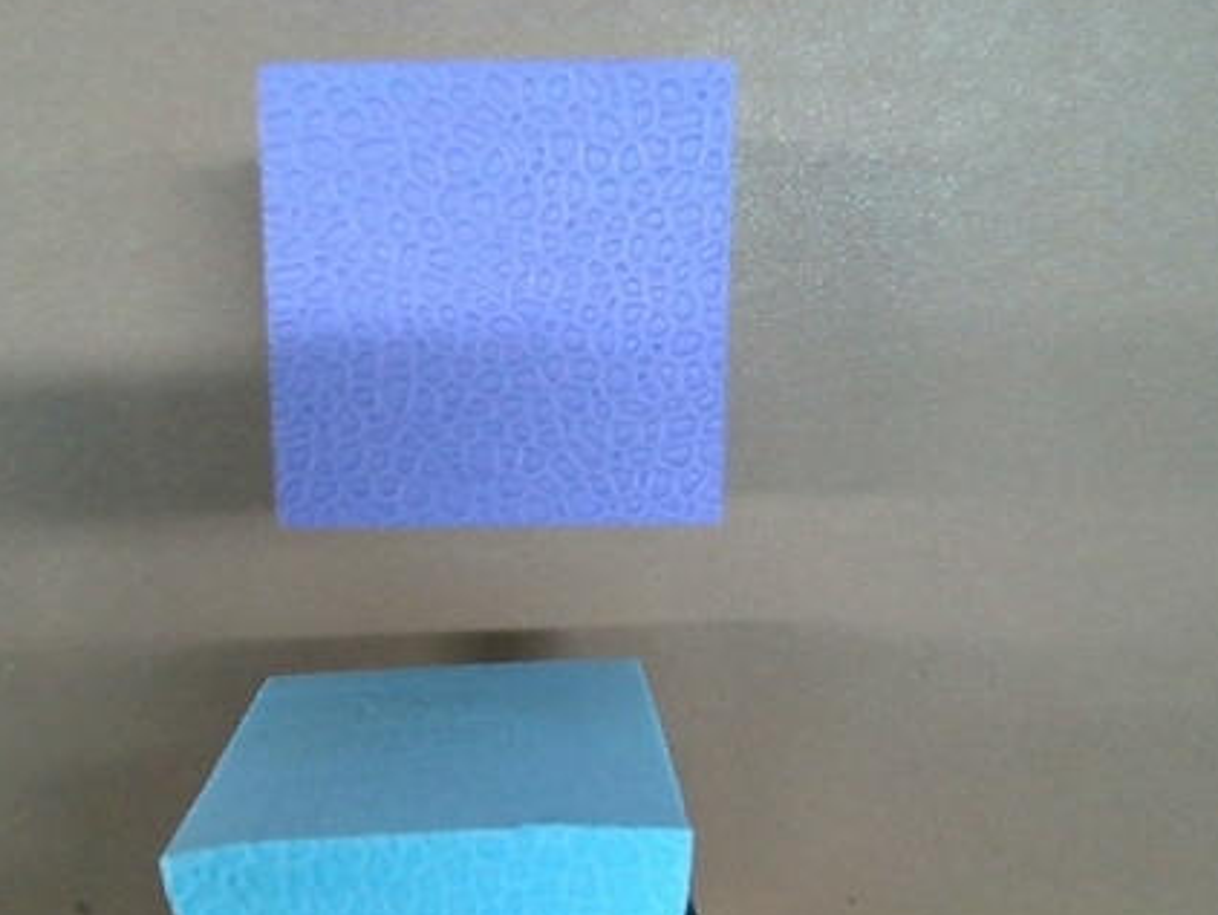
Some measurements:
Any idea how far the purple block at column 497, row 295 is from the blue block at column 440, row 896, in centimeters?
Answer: I get 7.1 cm.
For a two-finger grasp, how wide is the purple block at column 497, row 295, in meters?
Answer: Maybe 0.055 m.
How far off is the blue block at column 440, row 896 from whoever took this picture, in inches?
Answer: I'd estimate 5.1 in.
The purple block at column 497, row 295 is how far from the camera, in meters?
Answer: Its depth is about 0.133 m.
